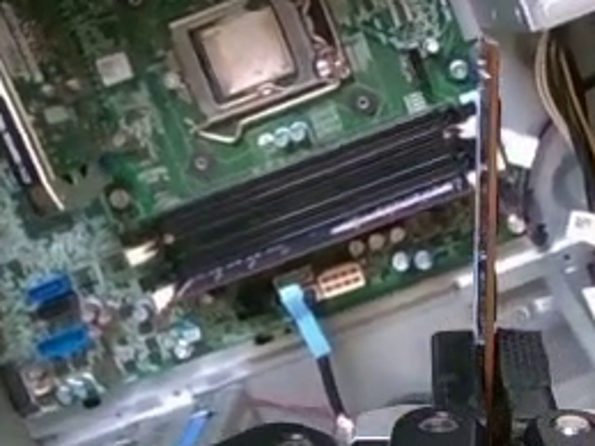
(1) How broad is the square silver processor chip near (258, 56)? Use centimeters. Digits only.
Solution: 6.6
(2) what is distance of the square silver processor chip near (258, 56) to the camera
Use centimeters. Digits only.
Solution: 38.5
